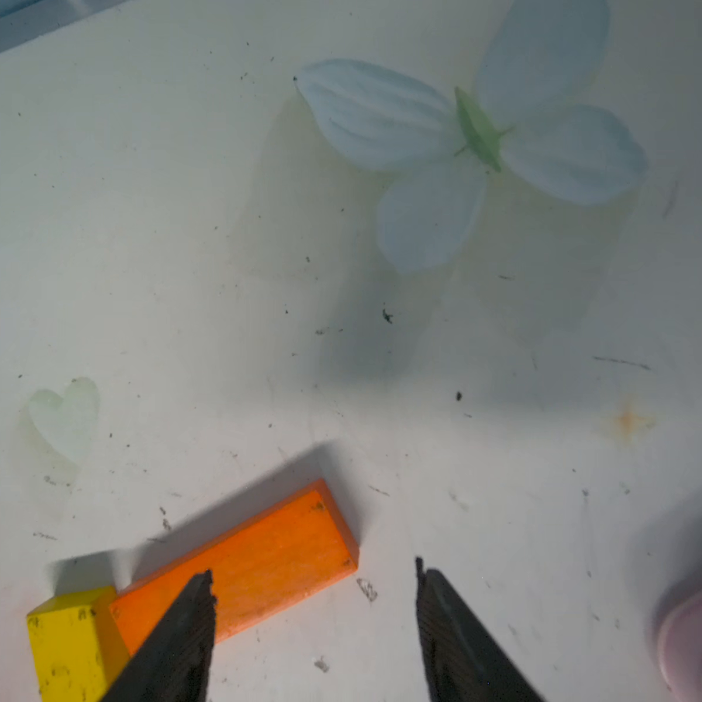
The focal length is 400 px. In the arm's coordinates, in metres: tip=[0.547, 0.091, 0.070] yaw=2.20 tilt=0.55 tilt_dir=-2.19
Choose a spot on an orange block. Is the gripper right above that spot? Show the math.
Orange block: at (291, 549)
Going straight down, the gripper lands at: (327, 532)
Error right in the image ≈ -0.012 m
Error up in the image ≈ -0.006 m
Image right, in the arm's axes = (cos(yaw), sin(yaw)) = (cos(2.20), sin(2.20)) = (-0.589, 0.808)
Image up, in the arm's axes = (-sin(yaw), cos(yaw)) = (-0.808, -0.589)
Move = error right × image right + error up × image up = -0.012 × (-0.589, 0.808) + (-0.006) × (-0.808, -0.589) = (0.012, -0.006) m
New position = tip + move = (0.547, 0.091) + (0.012, -0.006) = (0.559, 0.085) m
Distance to move = √(0.012² + (-0.006)²) = 0.013 m
Lined up (within 0.02 m)? 0.013 < 0.02, so yes
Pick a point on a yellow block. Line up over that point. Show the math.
Yellow block: at (80, 651)
Going straight down, the gripper lands at: (327, 532)
Error right in the image ≈ -0.093 m
Error up in the image ≈ -0.048 m
Image right, in the arm's axes = (cos(yaw), sin(yaw)) = (cos(2.20), sin(2.20)) = (-0.589, 0.808)
Image up, in the arm's axes = (-sin(yaw), cos(yaw)) = (-0.808, -0.589)
Move = error right × image right + error up × image up = -0.093 × (-0.589, 0.808) + (-0.048) × (-0.808, -0.589) = (0.094, -0.047) m
New position = tip + move = (0.547, 0.091) + (0.094, -0.047) = (0.641, 0.044) m
Distance to move = √(0.094² + (-0.047)²) = 0.105 m
Lined up already (within 0.02 m)? 0.105 ≥ 0.02, so no
